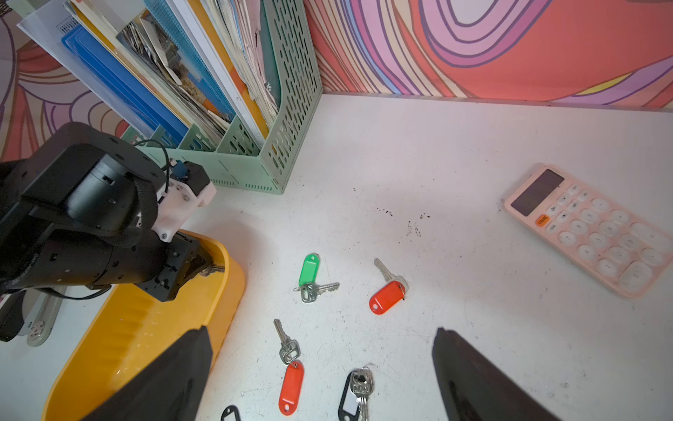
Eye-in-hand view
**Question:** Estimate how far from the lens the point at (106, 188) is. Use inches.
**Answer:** The camera is 7.2 in from the point at (106, 188).

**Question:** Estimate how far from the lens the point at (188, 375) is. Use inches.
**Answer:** The camera is 3.2 in from the point at (188, 375).

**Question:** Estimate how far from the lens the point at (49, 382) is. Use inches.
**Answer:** The camera is 13.8 in from the point at (49, 382).

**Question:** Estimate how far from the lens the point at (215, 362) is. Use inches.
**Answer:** The camera is 12.2 in from the point at (215, 362).

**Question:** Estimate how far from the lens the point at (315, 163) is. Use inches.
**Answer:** The camera is 16.9 in from the point at (315, 163).

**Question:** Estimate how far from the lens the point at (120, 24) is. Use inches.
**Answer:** The camera is 11.7 in from the point at (120, 24).

